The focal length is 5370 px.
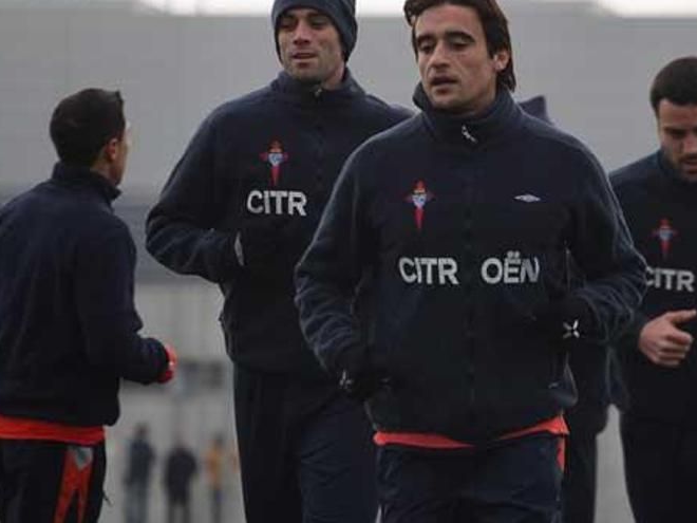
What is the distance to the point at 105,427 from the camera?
55.0 ft

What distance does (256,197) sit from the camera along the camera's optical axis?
16.7 m

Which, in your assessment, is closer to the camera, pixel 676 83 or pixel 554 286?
pixel 554 286

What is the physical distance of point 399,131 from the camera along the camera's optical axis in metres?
14.2

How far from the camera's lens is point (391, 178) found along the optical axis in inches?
551

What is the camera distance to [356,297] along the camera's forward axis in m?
14.3

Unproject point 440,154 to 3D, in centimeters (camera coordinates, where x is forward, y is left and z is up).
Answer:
(1402, -24, 28)

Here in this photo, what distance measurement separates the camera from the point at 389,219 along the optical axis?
1395cm

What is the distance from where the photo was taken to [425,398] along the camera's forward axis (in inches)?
544

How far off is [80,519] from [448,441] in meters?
3.16

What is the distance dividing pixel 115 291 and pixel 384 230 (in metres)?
2.46

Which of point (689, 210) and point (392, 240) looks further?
point (689, 210)

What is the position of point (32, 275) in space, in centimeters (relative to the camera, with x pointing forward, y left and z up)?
(1645, 97, -4)

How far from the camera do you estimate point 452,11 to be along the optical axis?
1399cm

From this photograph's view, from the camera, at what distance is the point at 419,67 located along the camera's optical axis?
13866 mm

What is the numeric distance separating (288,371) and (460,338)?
282 cm

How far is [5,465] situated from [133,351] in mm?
639

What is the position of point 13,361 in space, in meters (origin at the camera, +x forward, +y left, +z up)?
(16.52, 1.03, -0.31)

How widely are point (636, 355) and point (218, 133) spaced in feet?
8.03

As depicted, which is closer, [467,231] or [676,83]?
[467,231]

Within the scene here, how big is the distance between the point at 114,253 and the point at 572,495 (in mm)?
3743
